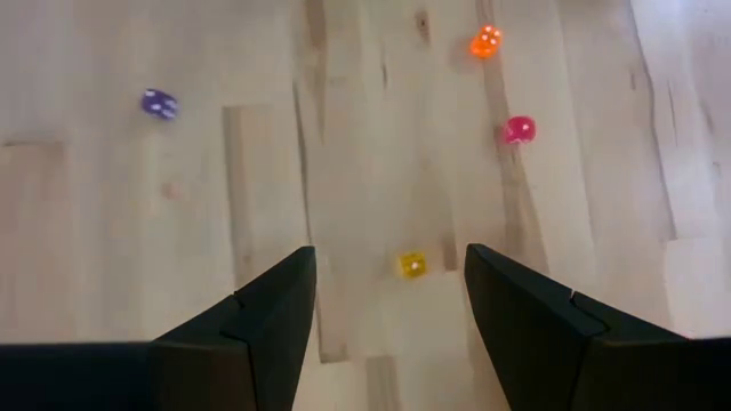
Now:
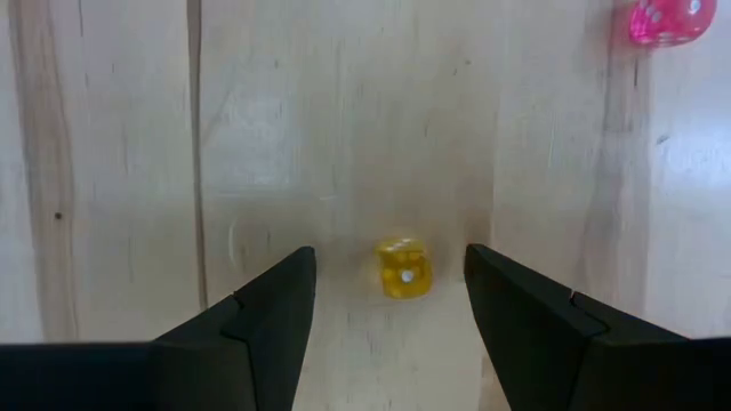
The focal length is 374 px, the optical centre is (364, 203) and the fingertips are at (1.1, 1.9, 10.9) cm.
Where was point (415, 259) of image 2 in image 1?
[417, 257]
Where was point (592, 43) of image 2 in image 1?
[487, 145]
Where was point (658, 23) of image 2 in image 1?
[513, 135]
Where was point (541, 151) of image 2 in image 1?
[473, 198]
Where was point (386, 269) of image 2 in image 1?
[403, 263]
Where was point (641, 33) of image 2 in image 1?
[508, 139]
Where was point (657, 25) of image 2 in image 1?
[513, 136]
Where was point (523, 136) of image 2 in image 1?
[462, 192]
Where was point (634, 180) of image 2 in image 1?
[526, 208]
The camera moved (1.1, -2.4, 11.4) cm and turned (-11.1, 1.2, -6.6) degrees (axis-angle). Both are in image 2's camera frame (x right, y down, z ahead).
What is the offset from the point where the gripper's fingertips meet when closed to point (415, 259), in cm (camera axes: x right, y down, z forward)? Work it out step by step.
Same point in image 1: (417, 257)
Lens distortion: small
With the camera's turn undone = (417, 257) rotated by (11.1, -1.2, 6.6) degrees = (406, 189)
Shift in y = 189 - 259 = -70 px
Pixels from centre = 189 - 203 = -14 px
Depth = (focal length * move down - pixels from centre * move ahead) / shift = (374 * (-2.4) - (-14) * 11.4) / (-70) = (-897.6 - (-159.6)) / (-70) = -738 / (-70) = 10.5 cm
Right of the camera = (x - centre x) * depth / focal length = (415 - 364) * 10.5 / 374 = 1.4 cm
Down from the camera = (y - centre y) * depth / focal length = (259 - 203) * 10.5 / 374 = 1.6 cm
Offset = (right, down, depth) - fingertips = (1.4, 1.6, 10.5) - (1.1, 1.9, 10.9) = (0.3, -0.3, -0.4) cm
If I closed now, would that point be between the fingertips? yes
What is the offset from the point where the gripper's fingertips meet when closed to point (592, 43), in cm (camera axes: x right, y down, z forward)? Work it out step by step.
Same point in image 1: (487, 145)
Lens distortion: small
With the camera's turn undone = (487, 145) rotated by (11.1, -1.2, 6.6) degrees = (494, 83)
Shift in x = 494 - 592 = -98 px
Pixels from centre = 494 - 364 = 130 px
Depth = (focal length * move right - pixels from centre * move ahead) / shift = (374 * 1.1 - 130 * 11.4) / (-98) = (411.4 - 1482) / (-98) = -1070.6 / (-98) = 10.9 cm
Right of the camera = (x - centre x) * depth / focal length = (592 - 364) * 10.9 / 374 = 6.6 cm
Down from the camera = (y - centre y) * depth / focal length = (43 - 203) * 10.9 / 374 = -4.7 cm
Offset = (right, down, depth) - fingertips = (6.6, -4.7, 10.9) - (1.1, 1.9, 10.9) = (5.5, -6.6, 0.0) cm
If I closed now, would that point be between the fingertips? no
